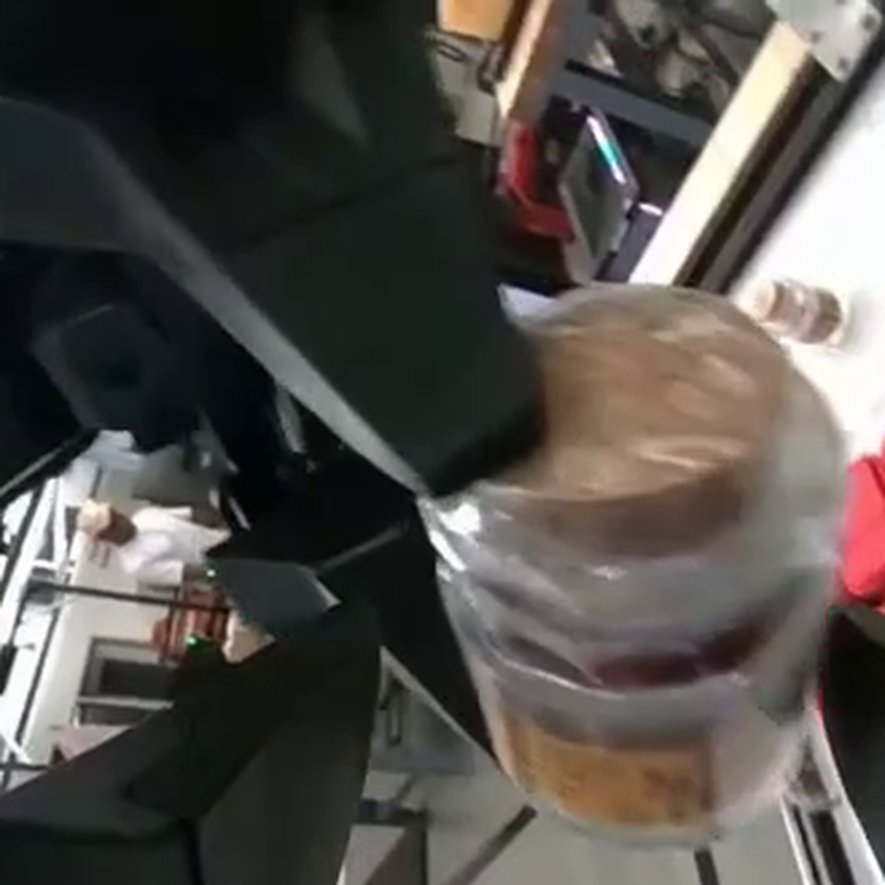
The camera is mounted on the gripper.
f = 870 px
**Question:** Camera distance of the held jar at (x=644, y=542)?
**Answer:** 7.0 centimetres

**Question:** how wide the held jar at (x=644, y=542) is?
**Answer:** 3.7 centimetres

